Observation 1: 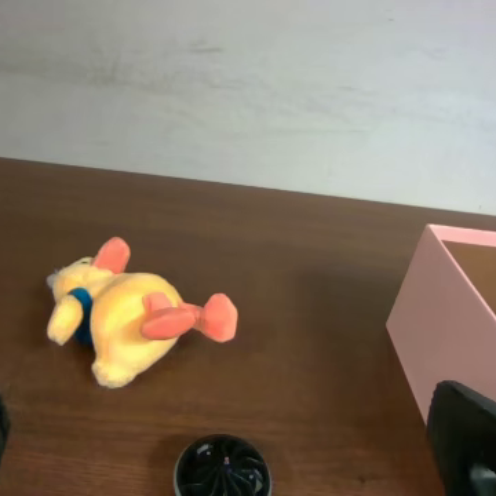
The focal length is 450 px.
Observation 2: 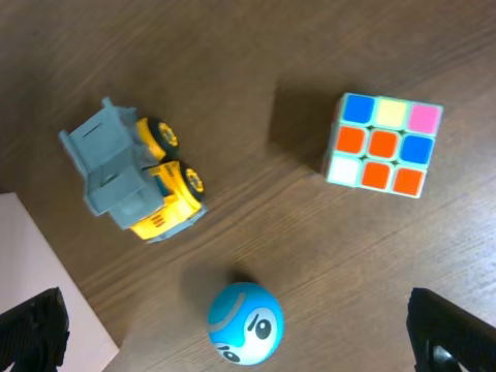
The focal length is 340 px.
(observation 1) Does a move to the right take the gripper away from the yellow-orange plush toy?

yep

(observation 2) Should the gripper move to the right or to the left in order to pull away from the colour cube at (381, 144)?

left

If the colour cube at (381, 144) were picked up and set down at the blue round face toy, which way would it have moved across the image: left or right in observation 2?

left

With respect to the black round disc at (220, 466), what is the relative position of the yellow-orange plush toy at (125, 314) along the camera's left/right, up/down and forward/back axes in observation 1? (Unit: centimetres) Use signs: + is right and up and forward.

-6.2, 7.4, 5.3

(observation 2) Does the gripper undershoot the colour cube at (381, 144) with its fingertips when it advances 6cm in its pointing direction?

yep

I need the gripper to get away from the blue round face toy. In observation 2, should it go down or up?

up

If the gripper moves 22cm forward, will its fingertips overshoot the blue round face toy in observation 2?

yep

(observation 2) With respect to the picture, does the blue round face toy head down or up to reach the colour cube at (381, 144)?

up

